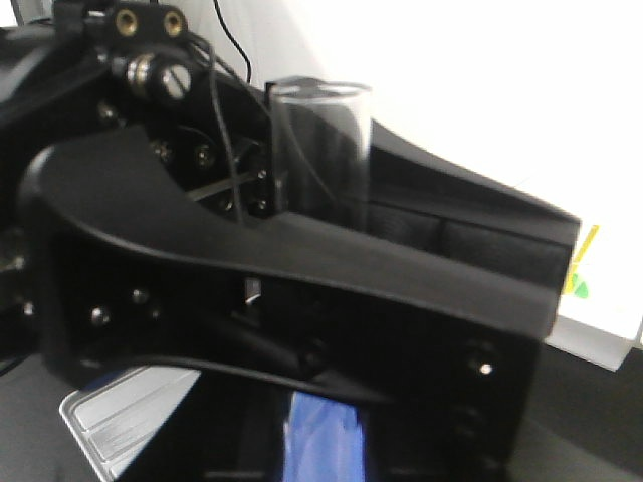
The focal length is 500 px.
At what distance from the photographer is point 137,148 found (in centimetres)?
10.2

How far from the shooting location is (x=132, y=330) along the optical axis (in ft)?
0.271

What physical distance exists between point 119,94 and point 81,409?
415 mm

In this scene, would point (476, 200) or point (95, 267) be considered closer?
point (95, 267)

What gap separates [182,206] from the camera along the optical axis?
0.086 metres

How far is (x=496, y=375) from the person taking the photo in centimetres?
6.8

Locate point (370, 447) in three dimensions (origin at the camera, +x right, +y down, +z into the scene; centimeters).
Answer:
(0.8, 3.7, 8.3)

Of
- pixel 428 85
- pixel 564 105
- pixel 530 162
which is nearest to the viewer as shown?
pixel 564 105

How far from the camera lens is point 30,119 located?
0.107 m

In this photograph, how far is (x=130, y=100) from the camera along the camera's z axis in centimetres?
12.2

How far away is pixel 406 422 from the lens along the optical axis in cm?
8.1

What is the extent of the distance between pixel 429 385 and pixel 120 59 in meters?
0.102

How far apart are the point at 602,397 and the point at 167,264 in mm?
449

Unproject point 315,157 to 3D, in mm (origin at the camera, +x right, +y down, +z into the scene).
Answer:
(-1, -15, 113)

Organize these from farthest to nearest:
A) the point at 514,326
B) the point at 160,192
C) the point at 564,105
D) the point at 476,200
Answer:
the point at 564,105, the point at 476,200, the point at 160,192, the point at 514,326

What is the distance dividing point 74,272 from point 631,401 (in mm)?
462

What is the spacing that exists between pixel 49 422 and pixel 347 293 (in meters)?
0.477

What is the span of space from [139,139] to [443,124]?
664 mm

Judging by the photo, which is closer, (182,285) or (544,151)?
(182,285)

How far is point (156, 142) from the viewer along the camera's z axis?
0.438 feet

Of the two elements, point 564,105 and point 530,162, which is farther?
point 530,162

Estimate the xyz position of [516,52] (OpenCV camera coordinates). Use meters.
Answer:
(0.240, -0.210, 0.608)

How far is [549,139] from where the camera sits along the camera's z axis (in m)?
0.613
